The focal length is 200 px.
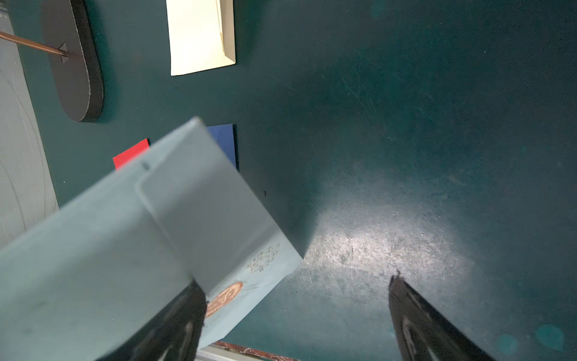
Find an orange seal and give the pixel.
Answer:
(225,296)

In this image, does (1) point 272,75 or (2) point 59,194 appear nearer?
(1) point 272,75

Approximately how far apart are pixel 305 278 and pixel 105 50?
0.47 m

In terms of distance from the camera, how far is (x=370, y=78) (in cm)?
18.4

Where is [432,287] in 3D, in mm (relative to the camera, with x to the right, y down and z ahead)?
(126, 94, 184)

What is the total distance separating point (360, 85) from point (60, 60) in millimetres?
526

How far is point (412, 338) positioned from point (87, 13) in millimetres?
581

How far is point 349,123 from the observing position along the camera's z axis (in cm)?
19.6

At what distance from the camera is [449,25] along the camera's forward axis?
157mm

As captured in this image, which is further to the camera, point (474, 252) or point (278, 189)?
point (278, 189)

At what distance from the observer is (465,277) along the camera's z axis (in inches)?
6.79

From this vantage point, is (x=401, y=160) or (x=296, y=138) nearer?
(x=401, y=160)

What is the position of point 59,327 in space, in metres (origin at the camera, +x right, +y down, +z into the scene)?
(-0.079, 0.048, 0.069)

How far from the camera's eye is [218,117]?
0.26 metres

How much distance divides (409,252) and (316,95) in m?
0.17

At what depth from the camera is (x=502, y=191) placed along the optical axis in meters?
0.16

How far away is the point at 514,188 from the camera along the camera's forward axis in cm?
15.3

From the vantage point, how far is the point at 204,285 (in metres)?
0.10
